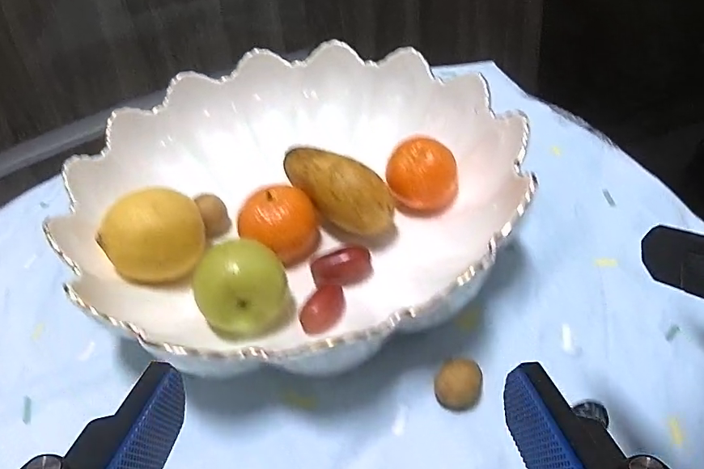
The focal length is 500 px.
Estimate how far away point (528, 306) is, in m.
0.252
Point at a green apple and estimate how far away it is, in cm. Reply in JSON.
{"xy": [239, 280], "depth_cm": 23.0}
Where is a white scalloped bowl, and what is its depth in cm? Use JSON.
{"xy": [221, 137], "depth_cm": 36.6}
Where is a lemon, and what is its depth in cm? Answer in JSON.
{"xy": [154, 229], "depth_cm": 25.3}
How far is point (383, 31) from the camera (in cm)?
69.7
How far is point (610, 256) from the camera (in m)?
0.267
